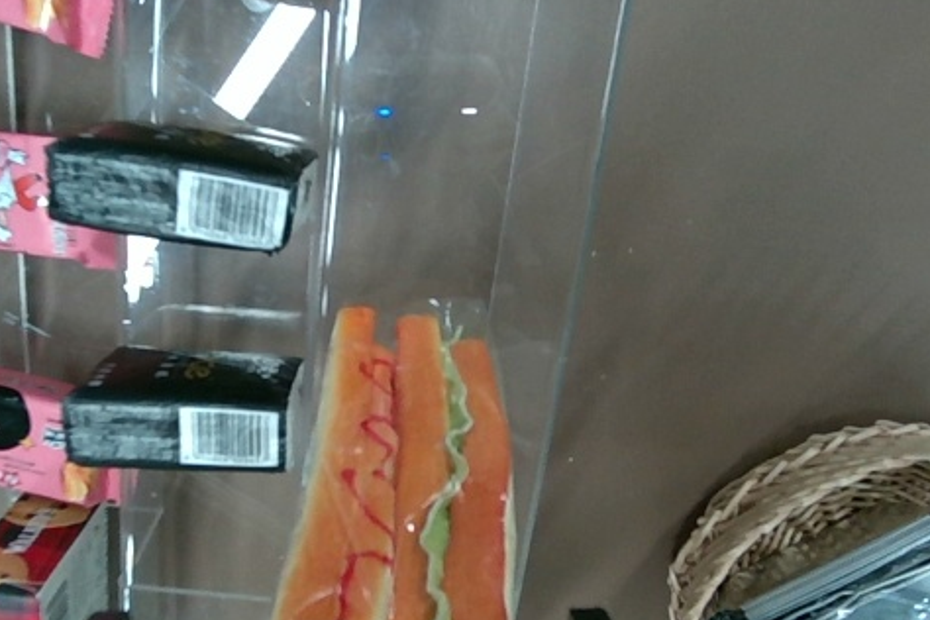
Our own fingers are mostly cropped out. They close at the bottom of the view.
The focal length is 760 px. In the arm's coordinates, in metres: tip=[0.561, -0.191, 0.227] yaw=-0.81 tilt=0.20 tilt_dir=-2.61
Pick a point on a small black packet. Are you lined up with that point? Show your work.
Small black packet: pixel (154, 407)
Where the gripper would land: (357, 617)
Gap right in the picture ≈ -0.075 m
Gap up in the picture ≈ 0.009 m
Picture right, in the arm's axes = (cos(yaw), sin(yaw)) = (cos(-0.81), sin(-0.81)) = (0.689, -0.724)
Picture up, in the arm's axes = (-sin(yaw), cos(yaw)) = (0.724, 0.689)
Move = gap right * picture right + gap up * picture up = -0.075 * (0.689, -0.724) + 0.009 * (0.724, 0.689) = (-0.045, 0.061) m
Goal = tip + move = (0.561, -0.191) + (-0.045, 0.061) = (0.516, -0.130) m
Distance to move = sqrt((-0.045)^2 + 0.061^2) = 0.076 m
Lined up (within 0.02 m)? 0.076 >= 0.02, so no
